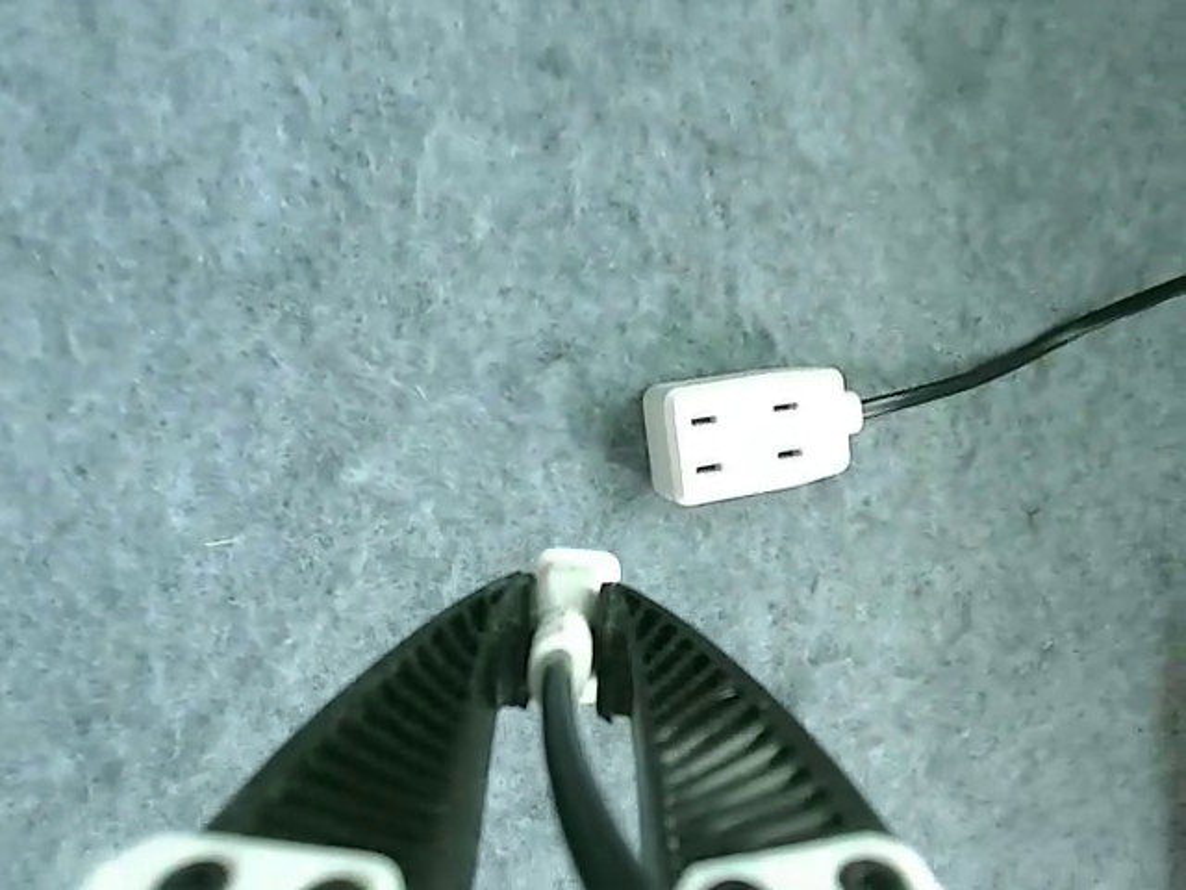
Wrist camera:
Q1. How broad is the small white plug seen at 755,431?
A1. 3.0 centimetres

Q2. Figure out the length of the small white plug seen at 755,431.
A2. 5.8 centimetres

